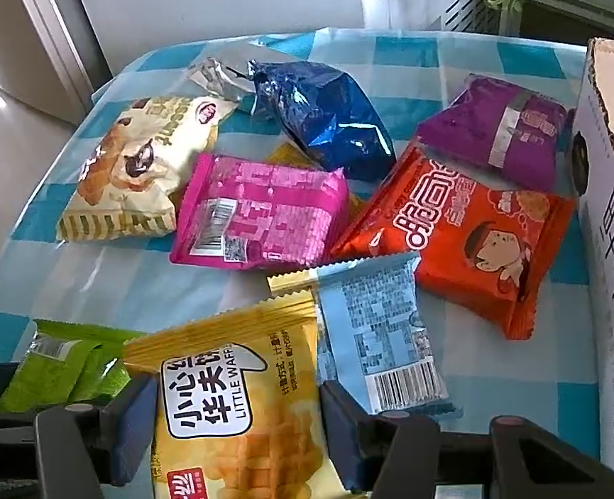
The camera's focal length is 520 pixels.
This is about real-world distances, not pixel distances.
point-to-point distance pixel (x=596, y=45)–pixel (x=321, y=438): 25 cm
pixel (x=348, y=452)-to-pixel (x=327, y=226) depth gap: 16 cm
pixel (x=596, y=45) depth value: 24 cm
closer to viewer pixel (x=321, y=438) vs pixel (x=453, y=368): pixel (x=321, y=438)
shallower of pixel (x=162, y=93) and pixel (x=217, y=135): pixel (x=217, y=135)
